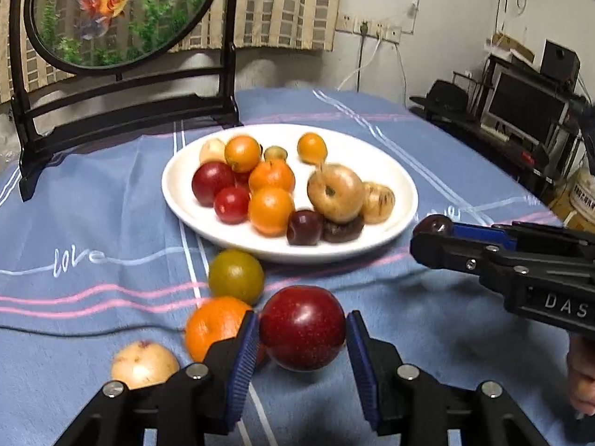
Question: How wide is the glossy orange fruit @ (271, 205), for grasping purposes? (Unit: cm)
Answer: It measures about 3.3 cm.

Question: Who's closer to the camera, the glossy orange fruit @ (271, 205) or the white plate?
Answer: The glossy orange fruit is nearer the lens.

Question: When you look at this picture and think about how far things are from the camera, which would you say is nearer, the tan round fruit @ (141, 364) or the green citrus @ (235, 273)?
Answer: It's the tan round fruit.

